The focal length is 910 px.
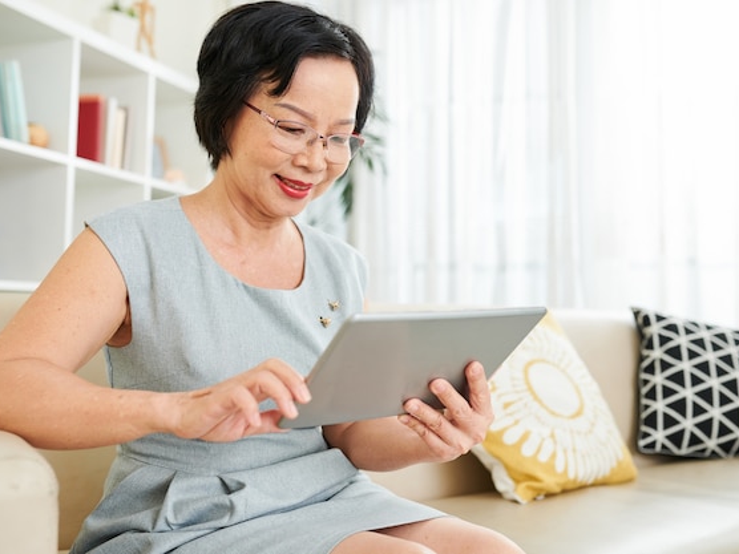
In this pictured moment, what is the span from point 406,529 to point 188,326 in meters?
0.39

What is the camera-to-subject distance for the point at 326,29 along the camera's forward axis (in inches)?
50.7

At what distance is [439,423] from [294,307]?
274mm

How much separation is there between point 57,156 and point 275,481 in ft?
7.06

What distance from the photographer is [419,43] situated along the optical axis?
4.19 m

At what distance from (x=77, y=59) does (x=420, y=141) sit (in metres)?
1.62

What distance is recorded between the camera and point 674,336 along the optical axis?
2.48m

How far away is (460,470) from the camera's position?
2.01 meters

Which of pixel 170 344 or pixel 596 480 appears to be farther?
pixel 596 480

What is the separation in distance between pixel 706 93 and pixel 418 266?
1.41m

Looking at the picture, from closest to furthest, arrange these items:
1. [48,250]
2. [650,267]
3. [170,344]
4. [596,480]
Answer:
[170,344], [596,480], [48,250], [650,267]

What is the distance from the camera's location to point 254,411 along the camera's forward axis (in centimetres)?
88

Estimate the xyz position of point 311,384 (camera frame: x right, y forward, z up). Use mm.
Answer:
(-59, 934, -110)

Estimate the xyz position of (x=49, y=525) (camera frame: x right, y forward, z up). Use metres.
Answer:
(-0.31, 0.88, -0.24)

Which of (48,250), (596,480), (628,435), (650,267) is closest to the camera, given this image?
(596,480)

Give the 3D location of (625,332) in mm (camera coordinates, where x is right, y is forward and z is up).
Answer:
(708, 2527, -155)

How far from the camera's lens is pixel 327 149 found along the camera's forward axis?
1.29 metres

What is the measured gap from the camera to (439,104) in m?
4.11

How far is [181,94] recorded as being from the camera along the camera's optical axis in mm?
3812

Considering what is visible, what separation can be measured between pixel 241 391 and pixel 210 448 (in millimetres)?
322

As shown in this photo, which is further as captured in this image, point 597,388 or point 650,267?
point 650,267

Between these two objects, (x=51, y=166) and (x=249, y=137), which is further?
(x=51, y=166)

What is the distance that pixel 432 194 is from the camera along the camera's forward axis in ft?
13.4
